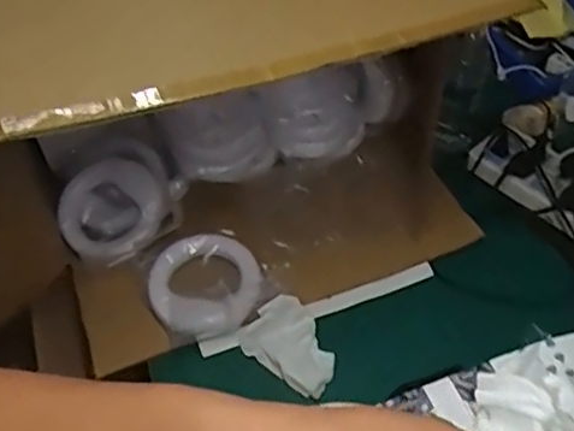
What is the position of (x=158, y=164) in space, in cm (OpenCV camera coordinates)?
(-17.8, -7.1, 96.2)

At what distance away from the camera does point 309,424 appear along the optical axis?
0.970 feet

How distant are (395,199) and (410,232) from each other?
0.198 feet

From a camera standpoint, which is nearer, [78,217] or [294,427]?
[294,427]

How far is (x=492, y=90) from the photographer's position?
44.98 inches

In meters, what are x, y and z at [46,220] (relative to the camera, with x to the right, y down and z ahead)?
(-0.336, 0.008, 0.977)

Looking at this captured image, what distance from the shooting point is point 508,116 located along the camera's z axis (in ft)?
3.42

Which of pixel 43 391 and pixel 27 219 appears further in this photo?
pixel 27 219

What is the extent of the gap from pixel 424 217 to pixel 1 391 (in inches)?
26.12

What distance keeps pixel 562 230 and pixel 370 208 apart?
0.26 meters

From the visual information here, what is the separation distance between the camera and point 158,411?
312 millimetres

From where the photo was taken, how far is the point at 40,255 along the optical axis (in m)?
1.01

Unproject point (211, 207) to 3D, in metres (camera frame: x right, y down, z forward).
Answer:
(-0.112, -0.012, 1.021)

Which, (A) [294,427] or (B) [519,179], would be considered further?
(B) [519,179]

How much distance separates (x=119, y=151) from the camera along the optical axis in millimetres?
932

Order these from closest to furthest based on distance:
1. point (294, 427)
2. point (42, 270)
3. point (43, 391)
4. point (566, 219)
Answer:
point (294, 427), point (43, 391), point (566, 219), point (42, 270)

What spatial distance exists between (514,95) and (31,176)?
0.76 m

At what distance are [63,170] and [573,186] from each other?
2.246 feet

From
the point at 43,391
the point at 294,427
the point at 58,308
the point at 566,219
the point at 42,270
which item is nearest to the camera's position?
the point at 294,427

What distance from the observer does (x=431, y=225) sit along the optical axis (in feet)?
2.99

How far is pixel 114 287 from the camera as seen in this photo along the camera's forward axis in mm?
852

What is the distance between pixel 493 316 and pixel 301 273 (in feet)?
0.82

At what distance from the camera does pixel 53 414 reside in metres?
0.33
